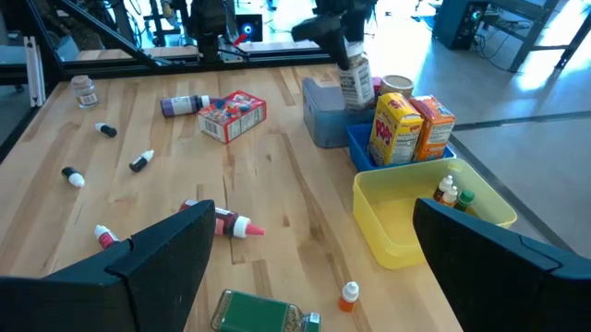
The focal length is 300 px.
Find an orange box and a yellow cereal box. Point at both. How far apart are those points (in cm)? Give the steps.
Orange box: pixel (438, 116), depth ≈ 43.0 cm
Yellow cereal box: pixel (397, 119), depth ≈ 42.9 cm
Gap across the image ≈ 6.0 cm
Depth gap = 43.0 - 42.9 = 0.1 cm
Total distance = sqrt(gap across the image^2 + depth gap^2) = sqrt(6.0^2 + 0.1^2) = 6.0 cm
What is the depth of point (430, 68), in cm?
291.7
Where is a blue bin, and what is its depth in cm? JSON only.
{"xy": [357, 132], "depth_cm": 52.5}
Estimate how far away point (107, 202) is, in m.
0.447
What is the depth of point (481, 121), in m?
2.227
